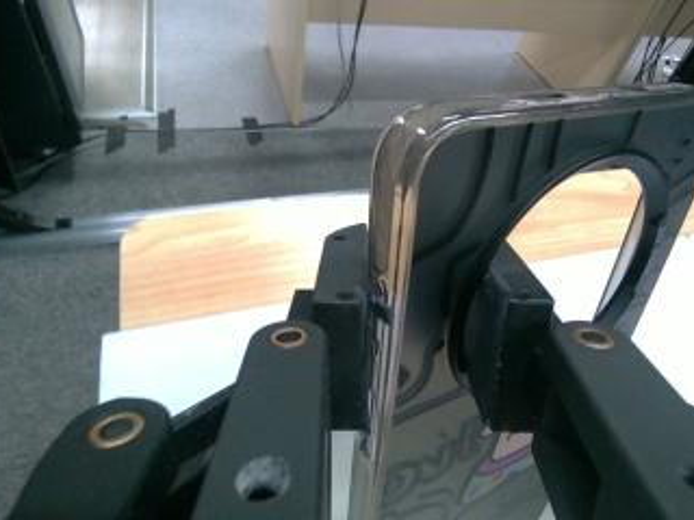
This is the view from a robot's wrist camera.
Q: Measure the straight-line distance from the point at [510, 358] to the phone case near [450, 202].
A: Roughly 2.9 centimetres.
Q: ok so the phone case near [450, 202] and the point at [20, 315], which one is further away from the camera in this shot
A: Probably the point at [20, 315].
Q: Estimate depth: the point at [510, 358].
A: The depth is 7.9 centimetres.
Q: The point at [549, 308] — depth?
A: The camera is 7.7 centimetres from the point at [549, 308].
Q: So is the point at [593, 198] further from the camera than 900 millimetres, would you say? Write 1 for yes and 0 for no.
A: 0
